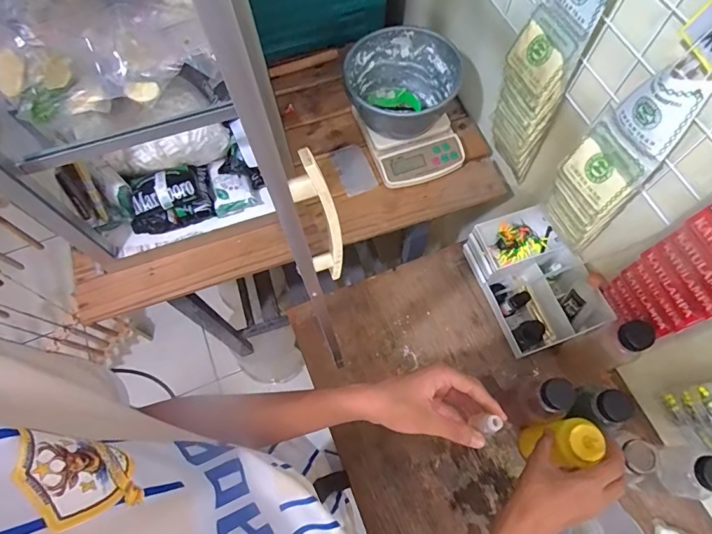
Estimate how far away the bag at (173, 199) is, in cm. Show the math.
Opposite edges: (131, 200), (213, 200)
Physical size: about 13.6 cm
Size in pixels = 213 - 131 = 82 px
Focal length: about 430 px
Depth = focal length * physical size / size in pixels = 430 * 13.6 / 82 = 71.3 cm
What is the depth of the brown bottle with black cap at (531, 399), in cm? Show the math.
Opposite edges: (503, 409), (576, 389)
Physical size: about 11.1 cm
Size in pixels = sqrt((576 - 503)^2 + (409 - 389)^2) = 76 px
Depth = focal length * physical size / size in pixels = 430 * 11.1 / 76 = 62.8 cm
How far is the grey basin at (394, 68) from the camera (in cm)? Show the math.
Opposite edges: (343, 82), (461, 82)
Physical size: about 20.7 cm
Size in pixels = 461 - 343 = 118 px
Depth = focal length * physical size / size in pixels = 430 * 20.7 / 118 = 75.4 cm
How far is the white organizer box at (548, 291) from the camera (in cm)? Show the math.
Opposite edges: (505, 215), (567, 340)
Physical size: about 24.2 cm
Size in pixels = sqrt((567 - 505)^2 + (340 - 215)^2) = 140 px
Depth = focal length * physical size / size in pixels = 430 * 24.2 / 140 = 74.3 cm
